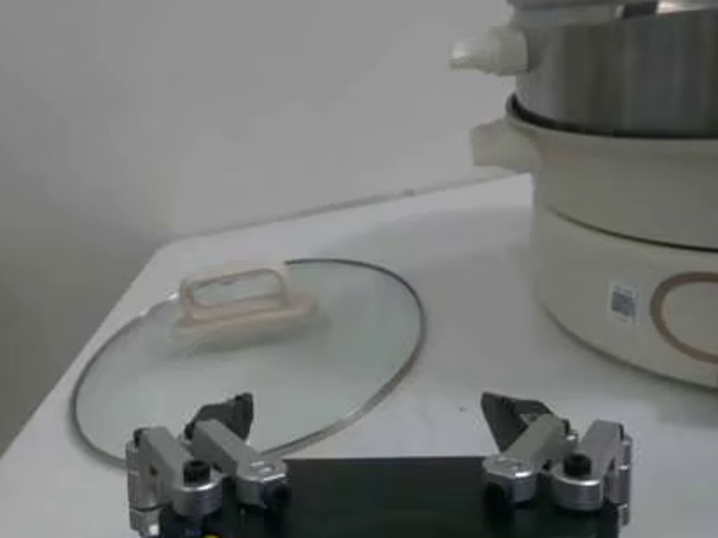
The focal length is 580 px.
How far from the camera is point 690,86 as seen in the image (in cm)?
25.4

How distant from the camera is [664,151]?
26.8 cm

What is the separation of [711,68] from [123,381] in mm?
429

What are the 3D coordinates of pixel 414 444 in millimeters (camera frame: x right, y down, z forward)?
(32, 102, 335)

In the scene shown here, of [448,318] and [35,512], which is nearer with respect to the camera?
[35,512]

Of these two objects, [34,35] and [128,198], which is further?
[128,198]

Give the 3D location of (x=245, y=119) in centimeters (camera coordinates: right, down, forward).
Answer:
(-13.5, -17.7, 67.6)

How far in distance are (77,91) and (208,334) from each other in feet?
1.271

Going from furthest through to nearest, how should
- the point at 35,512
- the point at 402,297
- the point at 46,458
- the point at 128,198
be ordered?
the point at 128,198, the point at 402,297, the point at 46,458, the point at 35,512

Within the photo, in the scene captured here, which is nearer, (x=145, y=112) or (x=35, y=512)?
(x=35, y=512)

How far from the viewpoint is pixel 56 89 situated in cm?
65.2

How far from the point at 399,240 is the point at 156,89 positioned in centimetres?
33.4

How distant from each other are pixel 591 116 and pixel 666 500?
7.49 inches

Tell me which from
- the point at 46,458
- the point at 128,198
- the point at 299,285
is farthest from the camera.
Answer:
the point at 128,198

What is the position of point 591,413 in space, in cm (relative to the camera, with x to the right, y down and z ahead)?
(13.3, 8.2, 33.2)

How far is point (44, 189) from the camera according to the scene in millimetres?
700

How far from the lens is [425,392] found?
0.375m

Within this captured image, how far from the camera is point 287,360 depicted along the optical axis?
1.427 feet

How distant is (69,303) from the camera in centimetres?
76.7

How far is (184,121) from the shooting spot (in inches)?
26.55

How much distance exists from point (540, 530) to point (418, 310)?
0.327m

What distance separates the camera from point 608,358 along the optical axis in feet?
1.216

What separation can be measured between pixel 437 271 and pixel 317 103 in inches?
10.79
